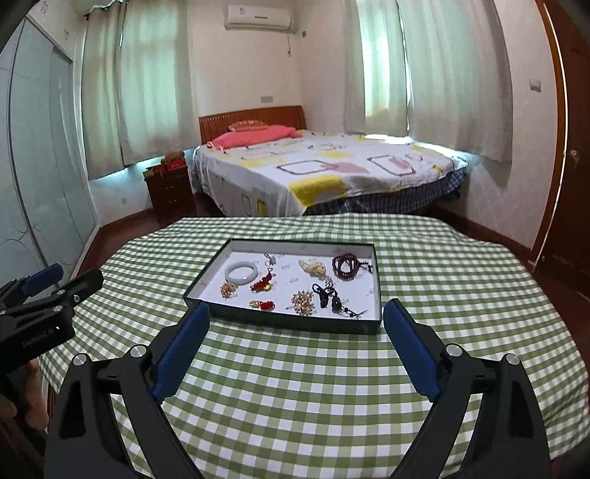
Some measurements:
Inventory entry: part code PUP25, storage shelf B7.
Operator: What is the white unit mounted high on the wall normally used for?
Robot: It is an air conditioner, used to cool the room.
Operator: Is distance camera to pixel 318,192 smaller than 0.3 meters? Reply YES or NO.
Robot: NO
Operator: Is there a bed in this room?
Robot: Yes, at the back.
Operator: From this vantage point, how far off is the dark green tray @ 282,320 (metres)? Roughly is fine.
Robot: Close to 0.3 meters.
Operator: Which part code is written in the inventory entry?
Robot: PUP25
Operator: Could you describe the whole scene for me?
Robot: A table with a green and white checked cloth stands in a bedroom, holding a dark-edged tray of small jewellery-like items. Behind it are a bed with a patterned cover, pale curtains and a small dark wooden cabinet. Black and blue gripper fingers reach in from the bottom of the view, with another gripper at the left.
Operator: what is distance of pixel 497,249 to the camera
In metres, please. Roughly is fine.
Robot: It's roughly 0.5 meters from the lens.
Operator: Give the depth of pixel 282,91 relative to the camera. In metres, please. Roughly is fine.
Robot: Somewhere near 2.7 meters.
